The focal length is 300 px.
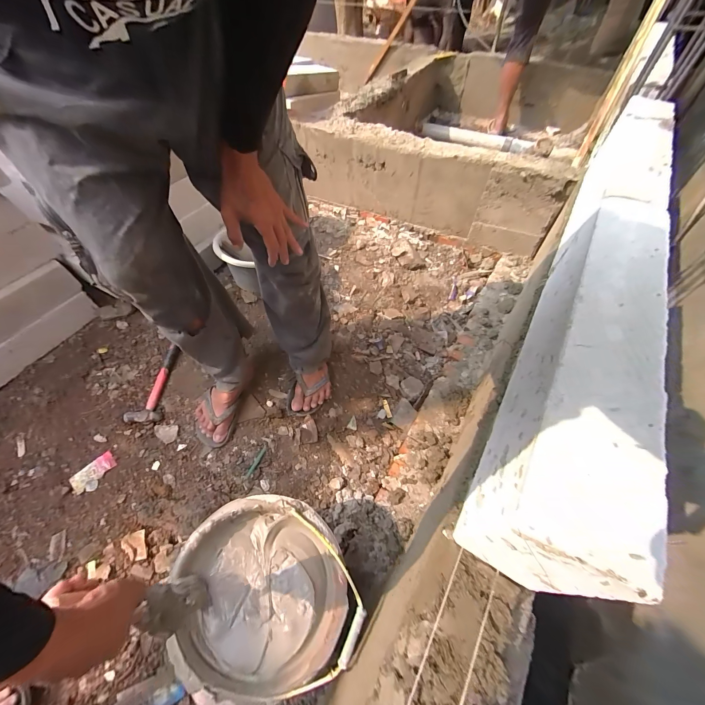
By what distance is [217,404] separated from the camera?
31.26 inches

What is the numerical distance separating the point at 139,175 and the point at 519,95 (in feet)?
6.304

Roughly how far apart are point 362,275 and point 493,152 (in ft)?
1.922

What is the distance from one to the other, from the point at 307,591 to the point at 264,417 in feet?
1.401

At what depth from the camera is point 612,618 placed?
888 millimetres

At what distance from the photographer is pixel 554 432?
27.2 cm

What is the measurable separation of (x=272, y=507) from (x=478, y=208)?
1.128 meters

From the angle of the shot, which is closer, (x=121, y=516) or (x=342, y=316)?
(x=121, y=516)

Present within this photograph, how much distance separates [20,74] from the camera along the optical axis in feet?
1.063

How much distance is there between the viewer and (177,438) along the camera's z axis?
2.571 feet

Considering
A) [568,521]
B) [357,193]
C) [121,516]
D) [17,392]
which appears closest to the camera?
[568,521]

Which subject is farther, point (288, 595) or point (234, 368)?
point (234, 368)

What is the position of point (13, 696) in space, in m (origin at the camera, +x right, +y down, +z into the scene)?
(-0.563, 0.571, 0.499)

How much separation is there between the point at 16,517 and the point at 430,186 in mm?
1507

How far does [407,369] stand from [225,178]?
0.696 metres

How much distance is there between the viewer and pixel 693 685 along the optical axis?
677mm

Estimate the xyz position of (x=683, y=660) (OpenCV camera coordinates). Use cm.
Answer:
(77.8, 72.5, 70.8)

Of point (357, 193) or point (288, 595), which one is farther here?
point (357, 193)

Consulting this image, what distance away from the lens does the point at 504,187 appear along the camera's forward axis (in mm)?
1013

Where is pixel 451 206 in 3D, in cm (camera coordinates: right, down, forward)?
(37.4, -54.9, 113.3)

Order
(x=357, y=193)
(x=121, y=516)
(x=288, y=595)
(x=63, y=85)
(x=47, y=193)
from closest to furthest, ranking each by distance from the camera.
(x=63, y=85), (x=47, y=193), (x=288, y=595), (x=121, y=516), (x=357, y=193)

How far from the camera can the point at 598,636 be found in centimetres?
89.9

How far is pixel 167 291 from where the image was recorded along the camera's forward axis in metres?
0.522
